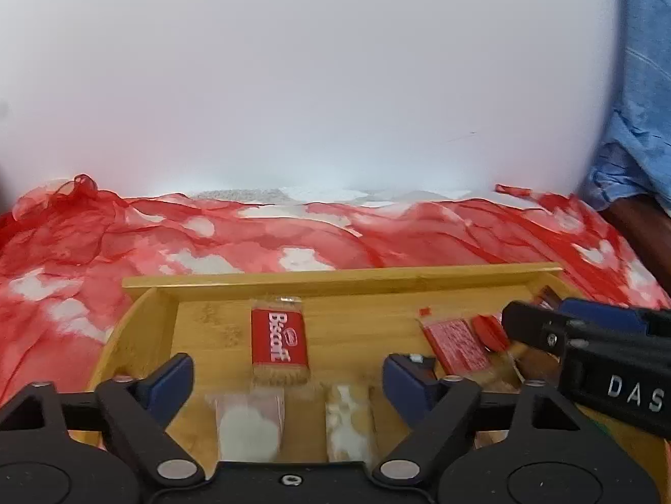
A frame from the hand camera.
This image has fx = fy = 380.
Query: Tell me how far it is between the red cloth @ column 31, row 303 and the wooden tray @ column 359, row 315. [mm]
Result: 287 mm
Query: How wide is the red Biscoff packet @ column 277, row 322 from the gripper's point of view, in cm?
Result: 3.5 cm
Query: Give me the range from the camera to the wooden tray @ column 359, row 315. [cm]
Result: 26.8 cm
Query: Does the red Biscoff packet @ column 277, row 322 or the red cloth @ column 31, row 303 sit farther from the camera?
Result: The red cloth
